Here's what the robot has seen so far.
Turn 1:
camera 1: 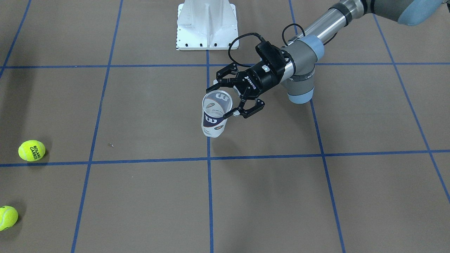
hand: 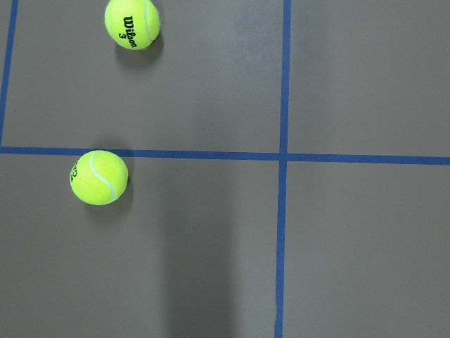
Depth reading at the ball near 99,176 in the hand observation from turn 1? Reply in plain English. Looks like 37.8 cm.
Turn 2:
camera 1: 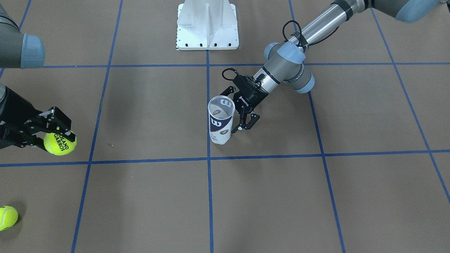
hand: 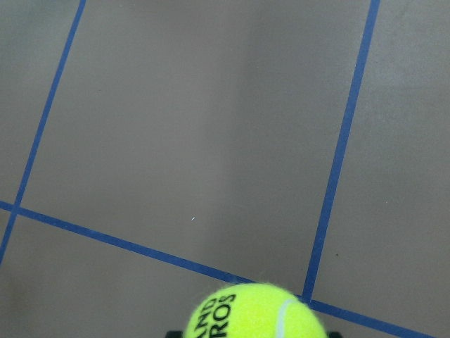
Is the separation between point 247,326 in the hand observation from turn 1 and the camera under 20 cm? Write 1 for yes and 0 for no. 0
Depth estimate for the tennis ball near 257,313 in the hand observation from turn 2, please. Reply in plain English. That's 12.8 cm.
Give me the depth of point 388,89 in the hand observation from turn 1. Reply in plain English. Roughly 41.5 cm from the viewpoint.
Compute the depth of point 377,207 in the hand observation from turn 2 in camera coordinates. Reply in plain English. I'd estimate 34.6 cm.
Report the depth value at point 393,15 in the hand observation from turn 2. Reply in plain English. Estimated at 37.6 cm.
